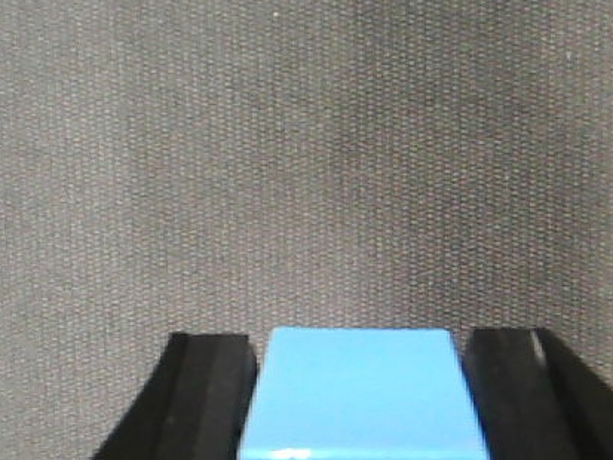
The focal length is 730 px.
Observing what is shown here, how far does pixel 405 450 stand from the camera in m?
0.08

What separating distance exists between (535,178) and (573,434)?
12.2cm

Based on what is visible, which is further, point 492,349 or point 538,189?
point 538,189

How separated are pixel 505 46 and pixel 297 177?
67 millimetres

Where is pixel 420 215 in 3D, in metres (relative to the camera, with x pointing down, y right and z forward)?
(-0.004, 0.032, 0.204)

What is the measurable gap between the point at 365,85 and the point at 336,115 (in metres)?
0.01

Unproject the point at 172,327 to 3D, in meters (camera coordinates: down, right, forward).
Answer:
(0.028, -0.038, 0.217)

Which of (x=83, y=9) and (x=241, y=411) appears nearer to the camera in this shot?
(x=241, y=411)

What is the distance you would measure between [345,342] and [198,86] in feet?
0.40

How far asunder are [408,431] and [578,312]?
0.436 ft

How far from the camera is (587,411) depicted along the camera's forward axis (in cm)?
8.6

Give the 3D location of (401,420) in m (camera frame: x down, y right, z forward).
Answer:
(0.023, 0.011, 0.088)

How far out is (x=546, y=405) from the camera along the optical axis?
3.59 inches

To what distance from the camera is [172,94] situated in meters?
0.21

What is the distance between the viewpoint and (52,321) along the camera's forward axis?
223 millimetres

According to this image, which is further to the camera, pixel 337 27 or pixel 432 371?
pixel 337 27

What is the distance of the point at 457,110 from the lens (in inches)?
7.79

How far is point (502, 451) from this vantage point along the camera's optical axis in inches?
3.29

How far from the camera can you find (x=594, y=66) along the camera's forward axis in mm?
192

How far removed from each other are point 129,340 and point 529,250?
11.7 cm

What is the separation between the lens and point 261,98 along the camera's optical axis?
205 millimetres
